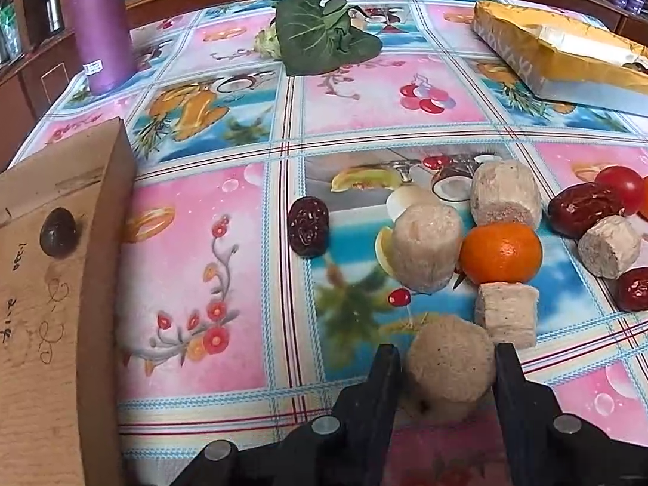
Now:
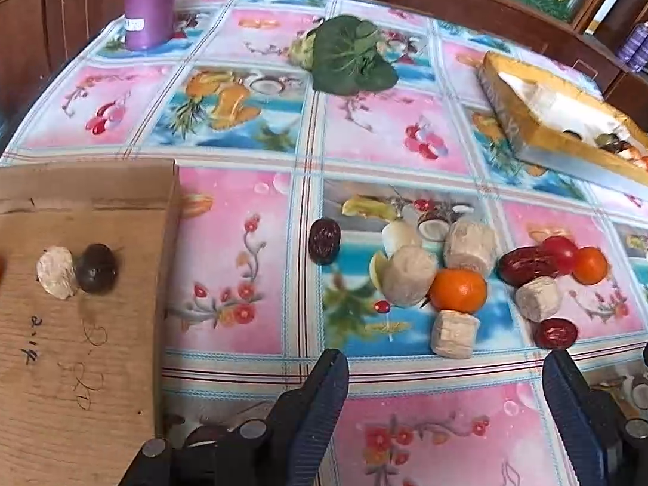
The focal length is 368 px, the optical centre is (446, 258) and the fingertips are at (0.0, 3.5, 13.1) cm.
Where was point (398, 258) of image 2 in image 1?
[403, 223]
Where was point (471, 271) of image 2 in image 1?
[511, 223]
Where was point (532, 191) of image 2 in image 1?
[566, 129]
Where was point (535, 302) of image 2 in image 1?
[608, 250]
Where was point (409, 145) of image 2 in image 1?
[407, 104]
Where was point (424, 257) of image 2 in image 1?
[441, 215]
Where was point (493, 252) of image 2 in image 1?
[536, 197]
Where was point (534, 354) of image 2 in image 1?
[619, 323]
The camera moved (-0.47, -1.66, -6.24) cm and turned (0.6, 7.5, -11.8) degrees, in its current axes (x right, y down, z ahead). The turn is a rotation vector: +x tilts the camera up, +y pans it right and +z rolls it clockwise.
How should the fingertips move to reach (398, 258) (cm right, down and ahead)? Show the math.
Match in image 1: (403, 223)
Lens distortion: small
Without the rotation = (403, 223) rotated by (-0.6, -7.5, 11.8) degrees = (361, 213)
Shift in y = 213 − 258 = -45 px
Pixels from centre = 213 − 258 = -45 px
Depth = (focal length × move down − pixels from centre × move ahead) ÷ shift = (368 × (-1.66) − (-45) × (-6.24)) ÷ (-45) = (-610.88 − 280.8) ÷ (-45) = -891.68 ÷ (-45) = 19.8 cm
Right of the camera = (x − centre x) × depth ÷ focal length = (398 − 446) × 19.8 ÷ 368 = -2.6 cm
Down from the camera = (y − centre y) × depth ÷ focal length = (258 − 258) × 19.8 ÷ 368 = 0.0 cm
From the fingertips = (right, down, depth) − fingertips = (-2.6, 0.0, 19.8) − (0.0, 3.5, 13.1) = (-2.6, -3.5, 6.7) cm
If I closed now, would that point be between the fingertips? no
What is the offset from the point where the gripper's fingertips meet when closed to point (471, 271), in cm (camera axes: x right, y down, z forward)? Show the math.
Match in image 1: (511, 223)
Lens distortion: small
Without the rotation = (511, 223) rotated by (-0.6, -7.5, 11.8) degrees = (468, 236)
Shift in y = 236 − 271 = -35 px
Pixels from centre = 236 − 258 = -22 px
Depth = (focal length × move down − pixels from centre × move ahead) ÷ shift = (368 × (-1.66) − (-22) × (-6.24)) ÷ (-35) = (-610.88 − 137.28) ÷ (-35) = -748.16 ÷ (-35) = 21.4 cm
Right of the camera = (x − centre x) × depth ÷ focal length = (471 − 446) × 21.4 ÷ 368 = 1.5 cm
Down from the camera = (y − centre y) × depth ÷ focal length = (271 − 258) × 21.4 ÷ 368 = 0.8 cm
From the fingertips = (right, down, depth) − fingertips = (1.5, 0.8, 21.4) − (0.0, 3.5, 13.1) = (1.5, -2.7, 8.3) cm
If I closed now, would that point be between the fingertips? no
